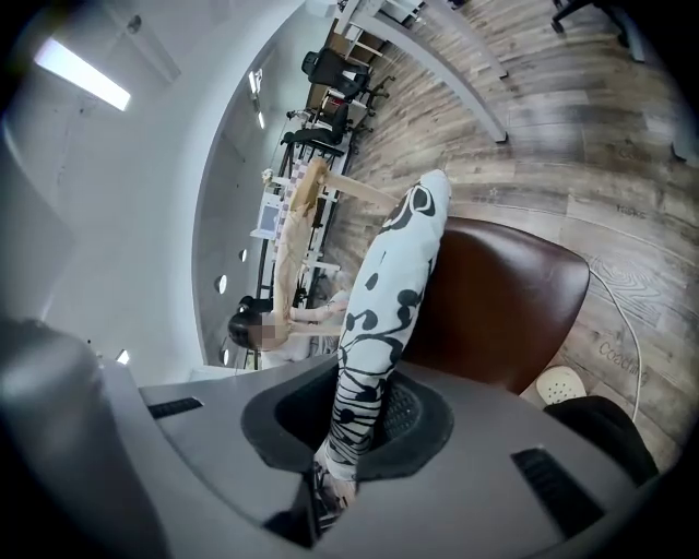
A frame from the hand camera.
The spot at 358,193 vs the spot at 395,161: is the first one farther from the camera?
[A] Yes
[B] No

B

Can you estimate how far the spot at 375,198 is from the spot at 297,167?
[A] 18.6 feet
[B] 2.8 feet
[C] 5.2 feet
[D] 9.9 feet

C

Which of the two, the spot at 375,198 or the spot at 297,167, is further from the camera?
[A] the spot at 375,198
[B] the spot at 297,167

B

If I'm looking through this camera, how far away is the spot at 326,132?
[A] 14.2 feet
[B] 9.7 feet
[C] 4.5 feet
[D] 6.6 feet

D

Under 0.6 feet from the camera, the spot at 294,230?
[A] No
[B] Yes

A

